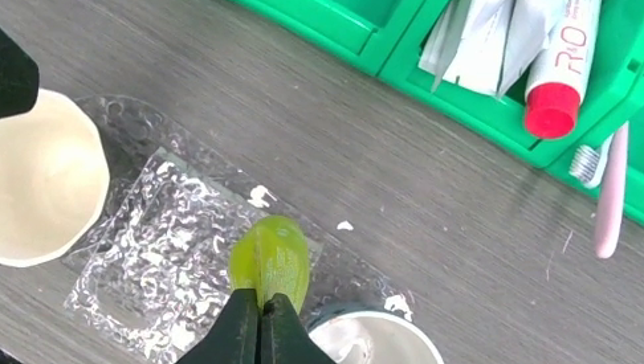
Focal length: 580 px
From where the picture was taken, the surface at [200, 233] is about 0.289 meters away.
The distance from the camera to the surface at [562, 135] is 0.342 meters.
In camera coordinates, the surface at [278, 171] has a depth of 0.382 meters.
Seen from the camera, the surface at [20, 286] lies at a depth of 0.354 meters.
In the depth comparison of the surface at [595, 80] and the surface at [77, 126], the closer one is the surface at [77, 126].
